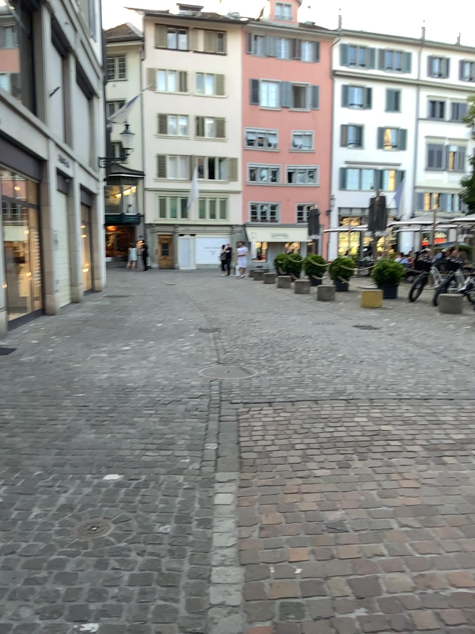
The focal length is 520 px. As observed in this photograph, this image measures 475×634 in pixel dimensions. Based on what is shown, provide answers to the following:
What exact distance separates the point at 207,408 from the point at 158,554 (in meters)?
2.25

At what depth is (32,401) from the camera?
4582 millimetres

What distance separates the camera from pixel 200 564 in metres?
2.26

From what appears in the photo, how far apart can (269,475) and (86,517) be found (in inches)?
42.5

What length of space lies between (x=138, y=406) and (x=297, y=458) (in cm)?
171

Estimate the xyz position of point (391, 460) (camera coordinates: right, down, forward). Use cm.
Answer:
(96, 94, 326)

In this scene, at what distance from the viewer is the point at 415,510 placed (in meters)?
2.63

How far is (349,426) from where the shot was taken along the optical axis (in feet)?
13.0

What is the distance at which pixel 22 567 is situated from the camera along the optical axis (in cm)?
221

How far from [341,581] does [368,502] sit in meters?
0.69

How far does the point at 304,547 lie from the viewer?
236 cm

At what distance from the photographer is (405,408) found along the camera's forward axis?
4.34 meters

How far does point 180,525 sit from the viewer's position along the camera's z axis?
2.58 m

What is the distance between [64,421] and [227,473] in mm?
1570

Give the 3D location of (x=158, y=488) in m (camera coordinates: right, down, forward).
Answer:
(-0.44, 1.01, 2.98)

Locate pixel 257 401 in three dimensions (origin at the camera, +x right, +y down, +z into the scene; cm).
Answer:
(19, 82, 474)

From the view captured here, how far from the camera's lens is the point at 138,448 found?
3.58 m
